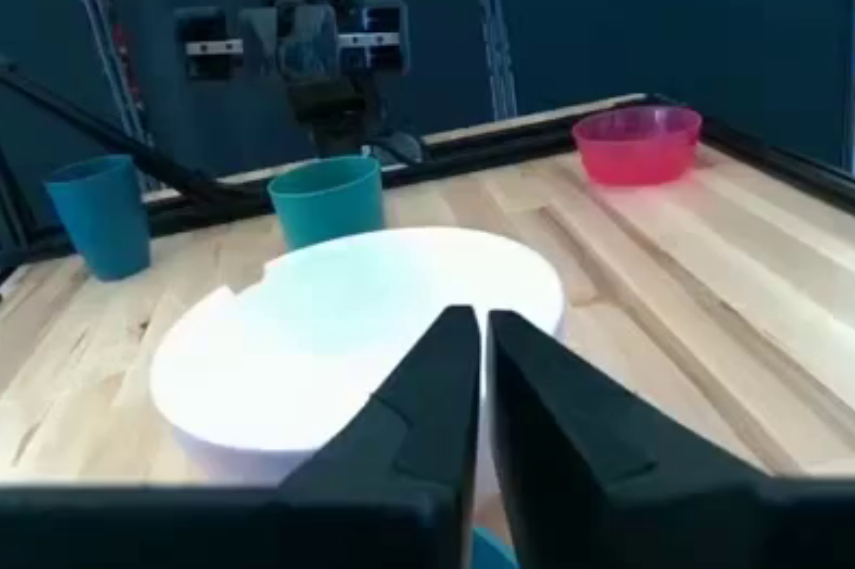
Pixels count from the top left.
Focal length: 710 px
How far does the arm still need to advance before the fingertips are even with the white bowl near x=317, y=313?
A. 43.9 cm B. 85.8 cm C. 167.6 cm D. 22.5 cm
D. 22.5 cm
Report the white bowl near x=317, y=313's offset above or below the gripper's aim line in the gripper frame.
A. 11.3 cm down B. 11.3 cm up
A. 11.3 cm down
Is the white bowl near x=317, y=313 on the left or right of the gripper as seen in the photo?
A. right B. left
B. left
